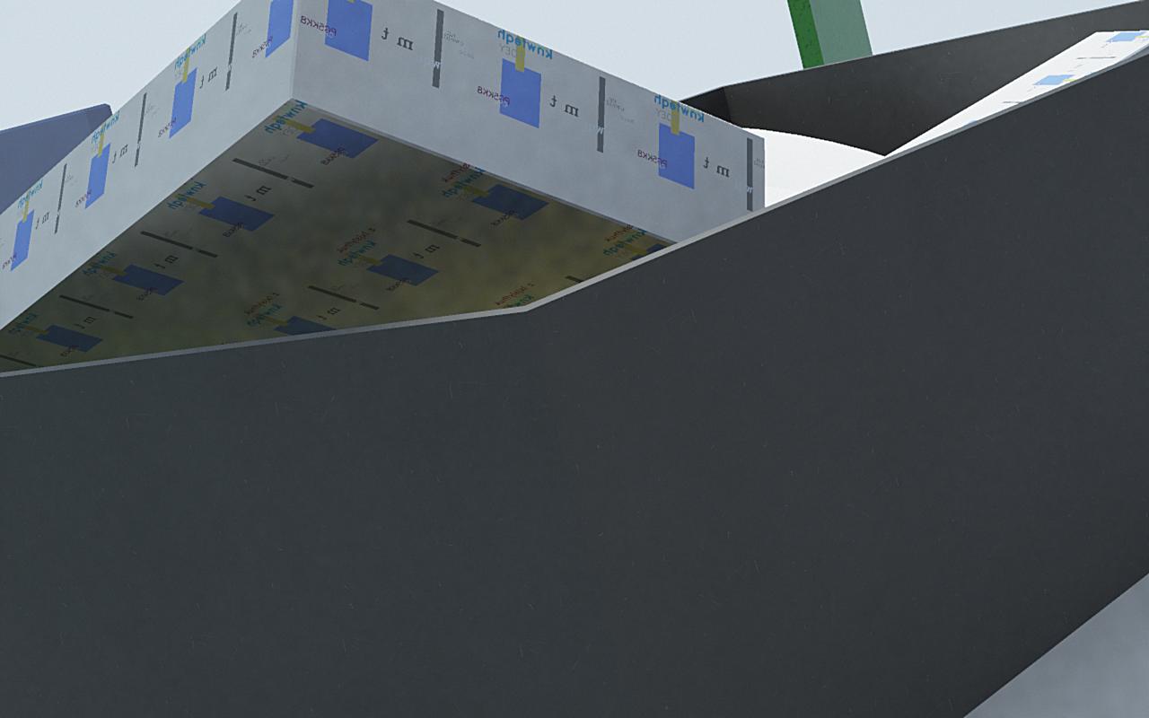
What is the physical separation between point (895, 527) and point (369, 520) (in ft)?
0.524

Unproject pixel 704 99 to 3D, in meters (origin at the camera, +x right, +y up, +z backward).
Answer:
(0.072, 0.145, -1.232)

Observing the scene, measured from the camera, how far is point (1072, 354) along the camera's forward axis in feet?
2.441

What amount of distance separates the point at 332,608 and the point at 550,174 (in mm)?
161

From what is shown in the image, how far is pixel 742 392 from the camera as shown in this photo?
61.5 cm

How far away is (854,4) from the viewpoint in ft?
10.904

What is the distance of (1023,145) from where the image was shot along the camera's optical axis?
73.2cm

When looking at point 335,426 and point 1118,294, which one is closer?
point 335,426

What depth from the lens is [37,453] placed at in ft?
2.359

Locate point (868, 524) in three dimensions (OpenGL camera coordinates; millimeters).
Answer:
(87, -49, -654)

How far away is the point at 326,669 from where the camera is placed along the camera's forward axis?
652 mm

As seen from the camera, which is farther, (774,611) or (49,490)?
(49,490)

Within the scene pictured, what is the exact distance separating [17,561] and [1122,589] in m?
0.375

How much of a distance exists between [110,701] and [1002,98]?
1.597 ft

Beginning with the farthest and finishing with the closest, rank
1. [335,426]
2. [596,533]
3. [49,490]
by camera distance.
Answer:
[49,490] > [335,426] > [596,533]

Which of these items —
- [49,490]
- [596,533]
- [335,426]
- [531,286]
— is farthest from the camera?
[531,286]

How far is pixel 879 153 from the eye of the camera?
1.190 metres

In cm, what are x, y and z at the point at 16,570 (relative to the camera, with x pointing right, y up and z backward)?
(-18.8, -7.1, -74.8)

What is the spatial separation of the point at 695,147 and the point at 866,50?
2.648 metres

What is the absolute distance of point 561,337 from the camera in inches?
22.21

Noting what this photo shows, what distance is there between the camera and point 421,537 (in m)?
0.607

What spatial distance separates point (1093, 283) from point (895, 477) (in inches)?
5.43
